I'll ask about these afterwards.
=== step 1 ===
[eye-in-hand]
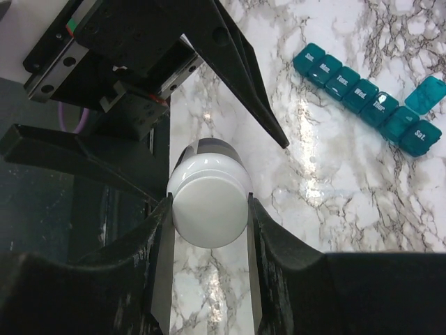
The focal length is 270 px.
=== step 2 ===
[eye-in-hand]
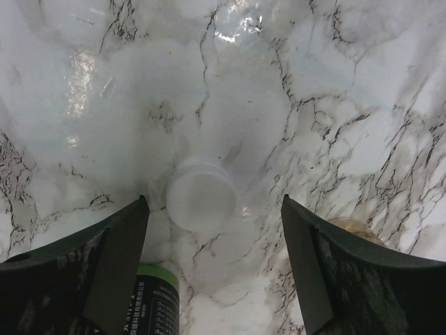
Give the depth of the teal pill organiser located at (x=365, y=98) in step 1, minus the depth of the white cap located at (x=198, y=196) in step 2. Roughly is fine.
195 mm.

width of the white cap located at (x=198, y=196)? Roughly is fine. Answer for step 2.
Roughly 37 mm.

